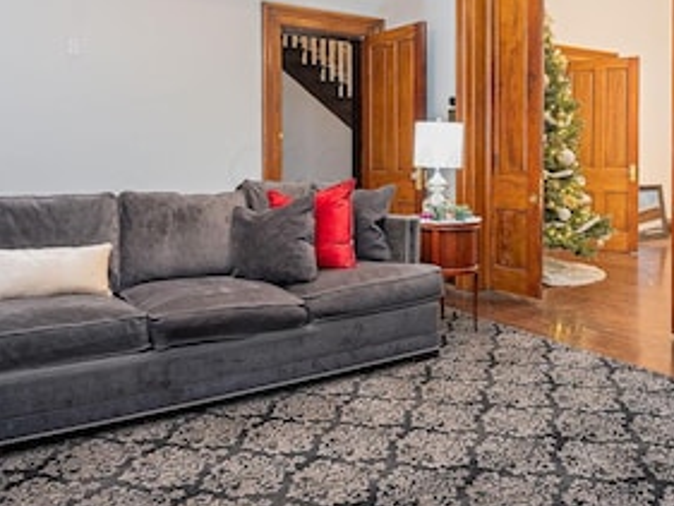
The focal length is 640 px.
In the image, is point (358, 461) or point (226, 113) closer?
point (358, 461)

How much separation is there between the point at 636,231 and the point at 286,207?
532 centimetres

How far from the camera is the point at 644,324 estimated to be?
4.09 m

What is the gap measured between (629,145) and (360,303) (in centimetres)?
522

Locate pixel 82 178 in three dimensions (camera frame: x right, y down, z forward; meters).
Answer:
(-1.79, -0.56, 4.69)

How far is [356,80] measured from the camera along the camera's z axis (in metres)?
6.78

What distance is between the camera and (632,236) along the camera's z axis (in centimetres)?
712

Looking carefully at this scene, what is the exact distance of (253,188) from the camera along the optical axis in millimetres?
3702

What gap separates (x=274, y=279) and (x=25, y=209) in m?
1.20

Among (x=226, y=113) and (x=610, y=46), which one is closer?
(x=226, y=113)

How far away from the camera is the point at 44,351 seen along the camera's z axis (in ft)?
8.23

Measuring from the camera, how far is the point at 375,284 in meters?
3.20

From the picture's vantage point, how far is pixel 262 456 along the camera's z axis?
2.42m

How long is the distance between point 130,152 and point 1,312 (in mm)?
2488

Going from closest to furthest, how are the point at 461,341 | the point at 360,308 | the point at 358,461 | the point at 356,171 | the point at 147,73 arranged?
the point at 358,461 < the point at 360,308 < the point at 461,341 < the point at 147,73 < the point at 356,171

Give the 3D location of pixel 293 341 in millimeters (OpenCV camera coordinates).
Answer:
(-181, 378, 3000)

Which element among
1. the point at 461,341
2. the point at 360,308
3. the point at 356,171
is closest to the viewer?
the point at 360,308

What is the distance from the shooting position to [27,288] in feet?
9.40

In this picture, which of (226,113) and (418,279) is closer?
(418,279)

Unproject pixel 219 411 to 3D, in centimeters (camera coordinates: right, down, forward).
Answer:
(-47, 63, 283)

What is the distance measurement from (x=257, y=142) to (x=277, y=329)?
8.95ft

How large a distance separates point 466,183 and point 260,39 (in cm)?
207

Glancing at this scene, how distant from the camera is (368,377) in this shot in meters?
3.19
